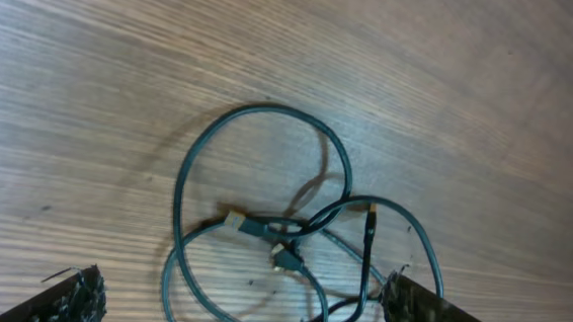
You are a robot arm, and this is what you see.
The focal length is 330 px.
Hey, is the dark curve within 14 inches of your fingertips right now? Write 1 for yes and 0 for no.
1
